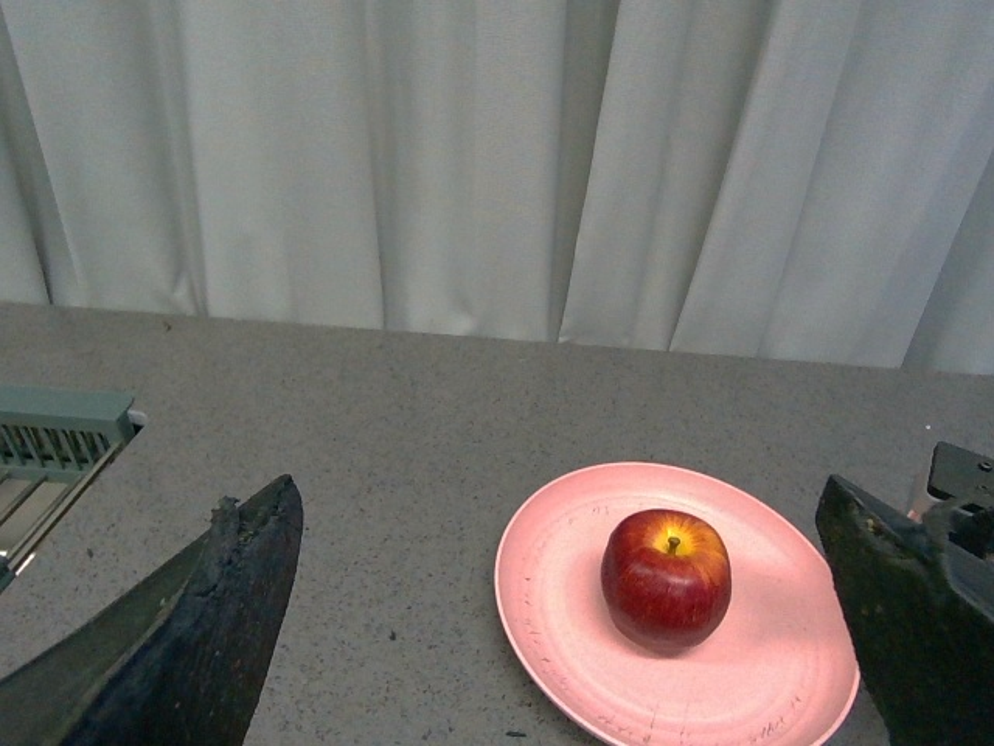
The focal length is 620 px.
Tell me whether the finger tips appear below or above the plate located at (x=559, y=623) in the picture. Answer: above
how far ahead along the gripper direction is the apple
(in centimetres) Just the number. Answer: 16.7
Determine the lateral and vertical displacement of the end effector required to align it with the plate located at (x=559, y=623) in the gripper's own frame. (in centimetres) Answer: right 3.1; down 26.5
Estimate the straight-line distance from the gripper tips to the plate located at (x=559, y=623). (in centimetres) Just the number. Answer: 32.6
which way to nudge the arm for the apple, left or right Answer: right
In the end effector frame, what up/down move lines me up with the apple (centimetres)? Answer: down 20.5
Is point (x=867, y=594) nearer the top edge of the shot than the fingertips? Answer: no
